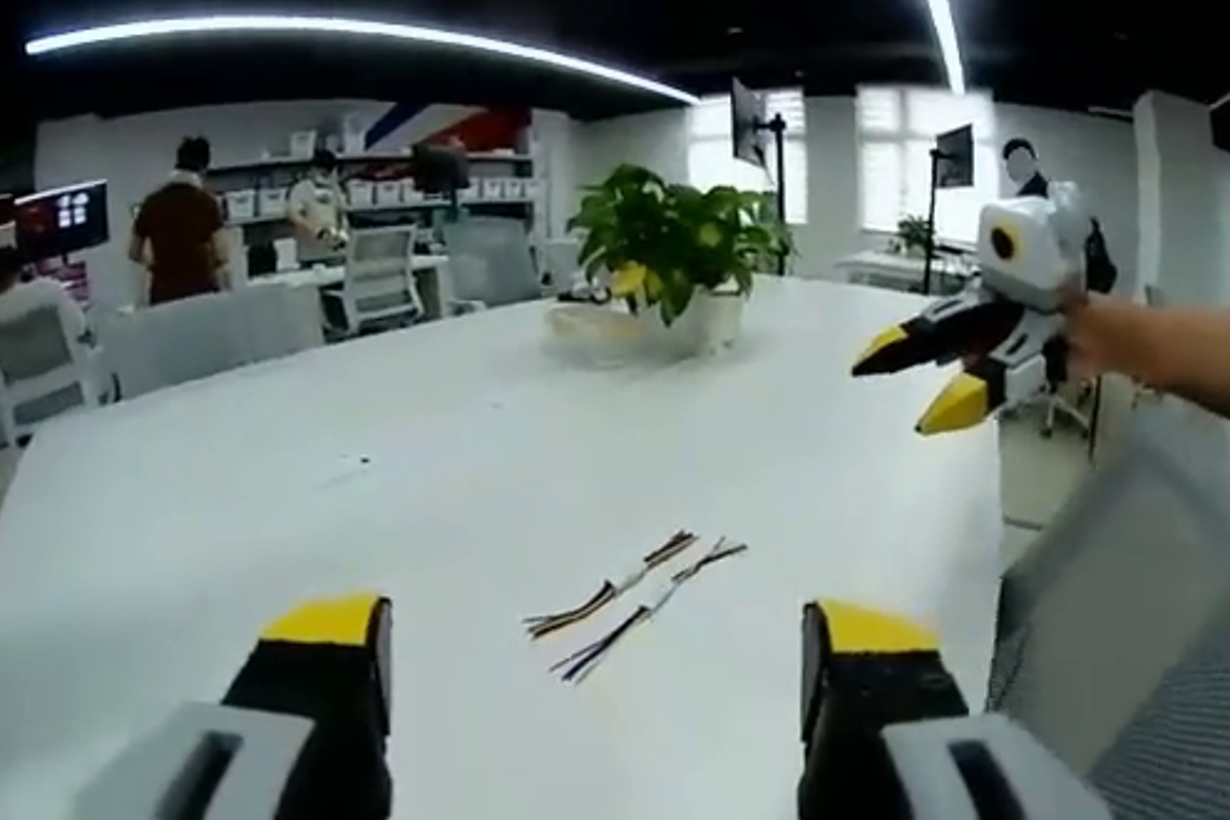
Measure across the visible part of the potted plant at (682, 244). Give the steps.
Actual size ≈ 32.7 cm
Opposite edges: (586, 191), (751, 283)
Apparent size = √((751 - 586)² + (283 - 191)²) = 189 px
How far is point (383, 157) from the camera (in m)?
5.254
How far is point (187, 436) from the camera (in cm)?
56.5
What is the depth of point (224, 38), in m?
2.982
